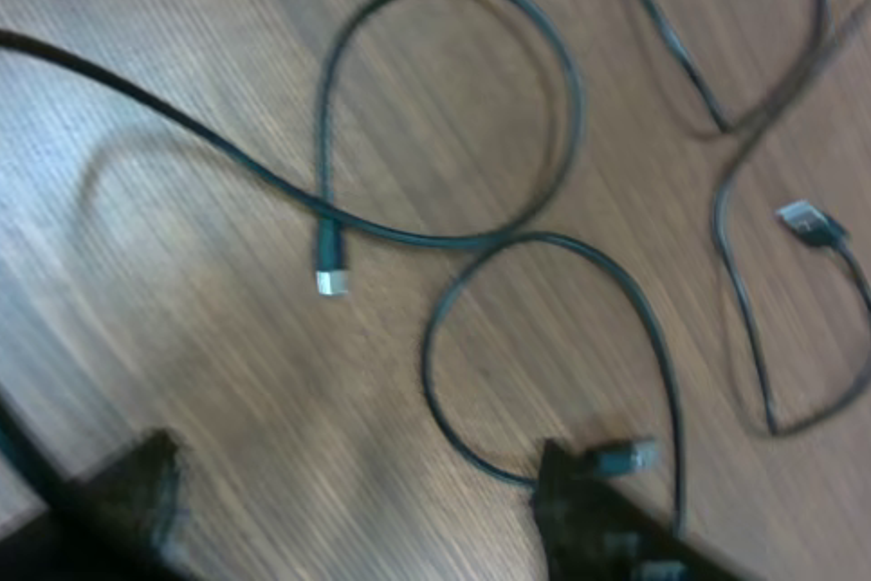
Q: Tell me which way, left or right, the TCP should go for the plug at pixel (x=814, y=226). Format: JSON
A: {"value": "right"}
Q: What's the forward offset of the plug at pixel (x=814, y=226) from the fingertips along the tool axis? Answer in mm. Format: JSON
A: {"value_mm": 177}
